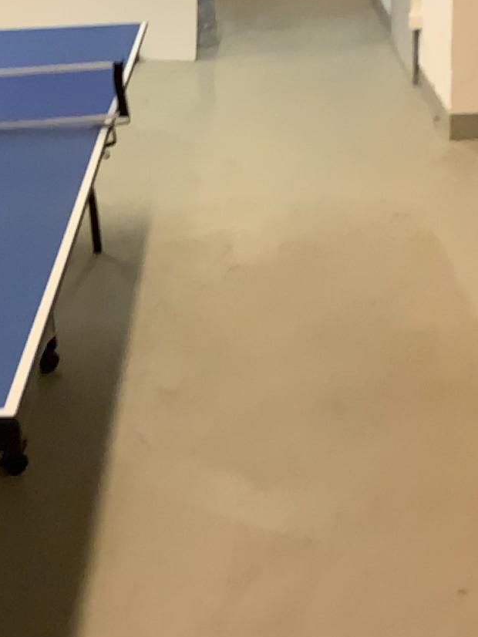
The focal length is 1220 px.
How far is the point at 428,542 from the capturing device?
8.64 ft

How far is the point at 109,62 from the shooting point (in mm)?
3009

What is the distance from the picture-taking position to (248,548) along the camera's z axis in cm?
262

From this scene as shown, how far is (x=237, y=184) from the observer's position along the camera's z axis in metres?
4.68

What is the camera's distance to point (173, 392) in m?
3.23

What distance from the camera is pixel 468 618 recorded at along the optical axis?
2.42 meters

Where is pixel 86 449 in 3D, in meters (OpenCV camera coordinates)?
(-0.37, 0.31, 2.98)

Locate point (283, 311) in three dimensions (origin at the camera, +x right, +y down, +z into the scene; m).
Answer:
(0.13, -0.02, 3.67)

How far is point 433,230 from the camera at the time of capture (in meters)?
4.20

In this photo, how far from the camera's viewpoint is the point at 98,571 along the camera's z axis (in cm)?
255

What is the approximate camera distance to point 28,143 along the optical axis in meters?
2.69

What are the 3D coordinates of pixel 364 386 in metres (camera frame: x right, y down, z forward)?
(0.32, 0.17, 3.24)
